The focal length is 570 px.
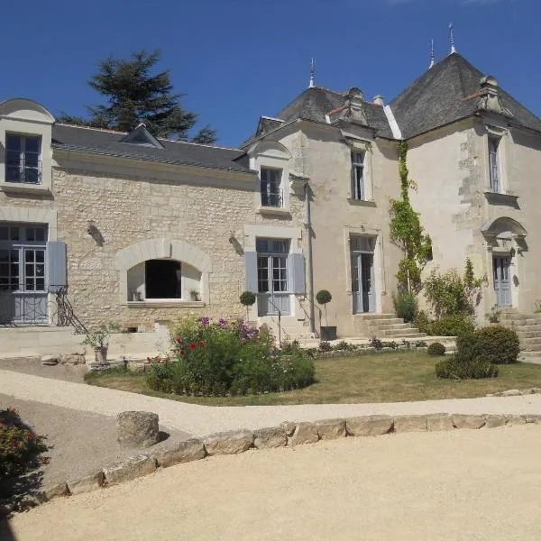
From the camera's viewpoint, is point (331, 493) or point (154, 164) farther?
point (154, 164)

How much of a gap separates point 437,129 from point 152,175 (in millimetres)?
8604

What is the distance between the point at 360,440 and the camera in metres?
5.54

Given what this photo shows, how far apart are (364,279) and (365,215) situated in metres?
1.86

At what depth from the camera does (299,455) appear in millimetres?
5078

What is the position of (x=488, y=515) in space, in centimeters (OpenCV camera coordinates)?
(141, 158, 367)

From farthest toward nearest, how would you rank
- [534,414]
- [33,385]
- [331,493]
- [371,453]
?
[33,385] > [534,414] > [371,453] > [331,493]

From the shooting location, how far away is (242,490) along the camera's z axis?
4.25 metres

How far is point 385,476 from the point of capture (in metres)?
4.48

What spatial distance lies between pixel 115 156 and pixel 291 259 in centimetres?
498

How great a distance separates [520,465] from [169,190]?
1008cm

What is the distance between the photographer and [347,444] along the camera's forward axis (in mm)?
5414

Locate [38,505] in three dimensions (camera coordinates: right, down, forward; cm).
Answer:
(-172, 174, 421)

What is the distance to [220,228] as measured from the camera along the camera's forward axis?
13672 millimetres

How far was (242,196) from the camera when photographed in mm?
14109

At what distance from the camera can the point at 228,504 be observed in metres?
4.02

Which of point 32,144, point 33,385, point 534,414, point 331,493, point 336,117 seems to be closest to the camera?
point 331,493

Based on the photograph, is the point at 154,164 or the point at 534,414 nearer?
the point at 534,414

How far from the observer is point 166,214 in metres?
13.0

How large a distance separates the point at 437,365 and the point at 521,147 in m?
10.9

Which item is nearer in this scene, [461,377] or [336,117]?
[461,377]

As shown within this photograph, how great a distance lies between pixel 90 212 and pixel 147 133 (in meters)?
2.90

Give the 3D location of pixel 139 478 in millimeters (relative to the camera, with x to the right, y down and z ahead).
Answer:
(-1062, 1683, 4602)
